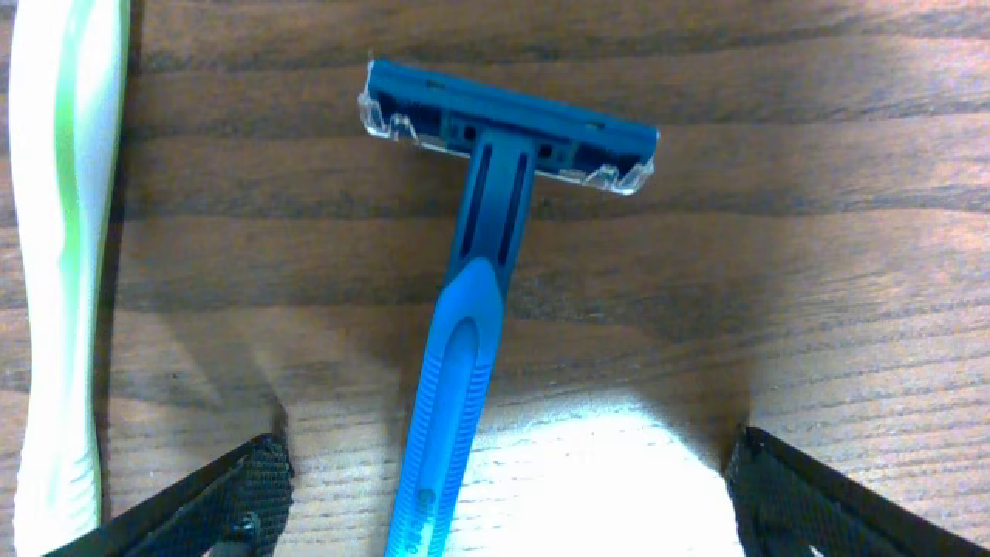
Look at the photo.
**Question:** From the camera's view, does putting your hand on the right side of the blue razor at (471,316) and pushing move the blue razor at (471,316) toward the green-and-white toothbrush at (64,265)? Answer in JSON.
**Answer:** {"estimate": "yes"}

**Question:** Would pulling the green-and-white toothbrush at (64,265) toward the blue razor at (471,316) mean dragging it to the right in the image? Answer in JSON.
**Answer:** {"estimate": "yes"}

